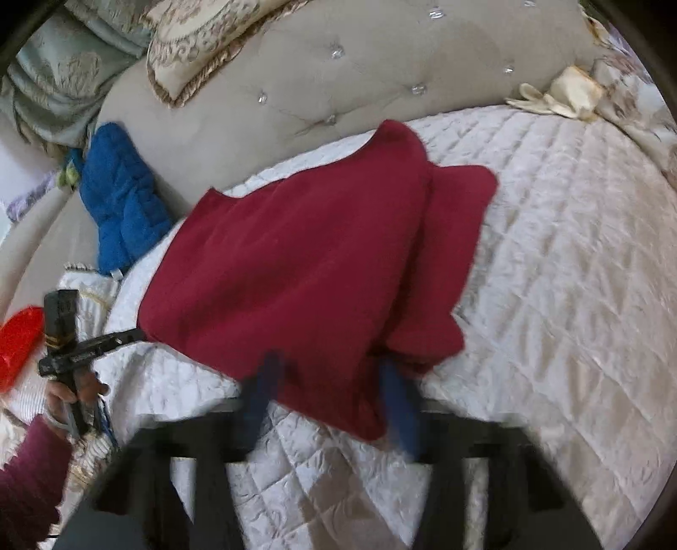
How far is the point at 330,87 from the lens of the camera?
306mm

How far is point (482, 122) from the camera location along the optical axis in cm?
22.4

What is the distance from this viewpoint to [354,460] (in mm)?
118

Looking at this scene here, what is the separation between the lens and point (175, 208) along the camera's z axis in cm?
67.0

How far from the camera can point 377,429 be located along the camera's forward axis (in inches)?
4.43

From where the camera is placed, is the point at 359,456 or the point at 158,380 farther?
the point at 158,380

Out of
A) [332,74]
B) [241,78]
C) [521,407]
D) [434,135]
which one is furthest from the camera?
[241,78]

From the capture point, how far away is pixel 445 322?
118mm

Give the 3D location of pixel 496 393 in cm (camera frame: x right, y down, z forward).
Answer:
(8.4, 5.2, 10.1)

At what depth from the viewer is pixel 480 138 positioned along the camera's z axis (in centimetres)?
20.8

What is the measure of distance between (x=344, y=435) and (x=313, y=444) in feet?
0.069

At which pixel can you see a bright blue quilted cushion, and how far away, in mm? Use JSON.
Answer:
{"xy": [119, 199], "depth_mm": 552}

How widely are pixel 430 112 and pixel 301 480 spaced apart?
1.520 ft

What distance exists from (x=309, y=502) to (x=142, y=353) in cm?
34.1

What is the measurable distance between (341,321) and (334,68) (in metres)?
0.369

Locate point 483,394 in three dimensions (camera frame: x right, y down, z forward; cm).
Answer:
(7.8, 5.3, 10.4)

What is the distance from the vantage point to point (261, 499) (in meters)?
0.125

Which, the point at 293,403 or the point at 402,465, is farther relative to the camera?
the point at 293,403

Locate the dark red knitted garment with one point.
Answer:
[305, 271]
